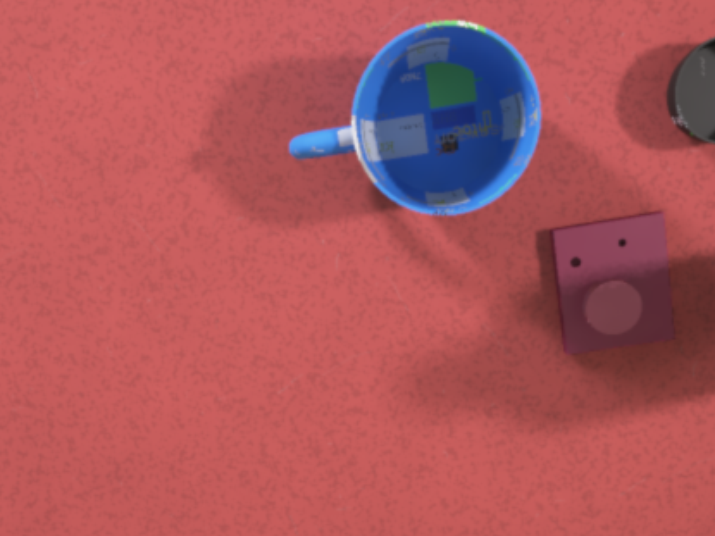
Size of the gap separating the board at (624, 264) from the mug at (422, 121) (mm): 42
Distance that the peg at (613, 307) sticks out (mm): 8
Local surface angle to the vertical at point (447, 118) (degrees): 90
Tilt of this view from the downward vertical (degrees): 8
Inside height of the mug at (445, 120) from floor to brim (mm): 69
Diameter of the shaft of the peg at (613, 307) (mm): 27
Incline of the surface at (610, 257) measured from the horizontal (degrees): 0
